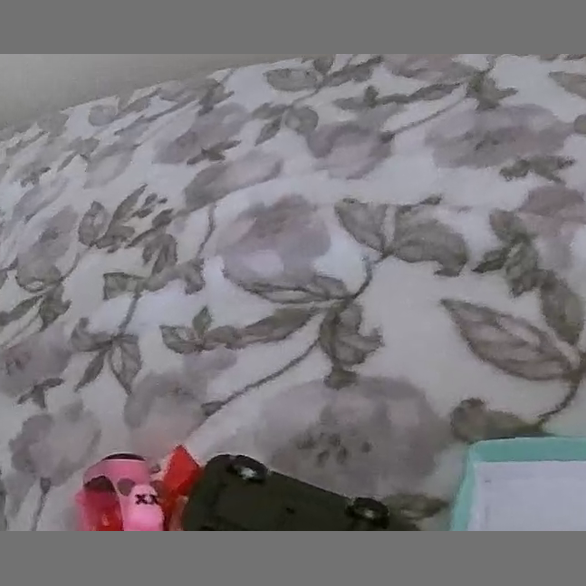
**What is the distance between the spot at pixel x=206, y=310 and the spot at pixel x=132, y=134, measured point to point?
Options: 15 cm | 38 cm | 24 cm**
24 cm

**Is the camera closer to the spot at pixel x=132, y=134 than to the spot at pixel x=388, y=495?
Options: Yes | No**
No

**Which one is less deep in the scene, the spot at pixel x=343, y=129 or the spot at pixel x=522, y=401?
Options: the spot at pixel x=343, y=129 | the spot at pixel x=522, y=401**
the spot at pixel x=522, y=401

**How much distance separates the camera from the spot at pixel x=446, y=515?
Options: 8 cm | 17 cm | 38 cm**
17 cm

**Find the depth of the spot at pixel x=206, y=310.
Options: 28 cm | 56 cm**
28 cm

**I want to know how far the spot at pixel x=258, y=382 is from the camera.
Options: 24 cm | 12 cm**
24 cm

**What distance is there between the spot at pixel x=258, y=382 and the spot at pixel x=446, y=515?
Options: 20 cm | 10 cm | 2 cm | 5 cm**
10 cm

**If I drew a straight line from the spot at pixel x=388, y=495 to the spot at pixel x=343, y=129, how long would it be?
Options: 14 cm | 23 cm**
23 cm

